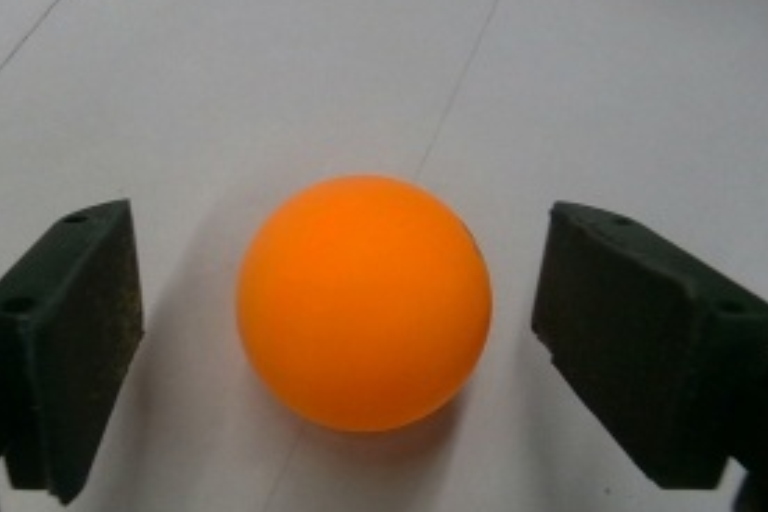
gripper opening for the small orange plastic ping-pong ball:
0.037 m.
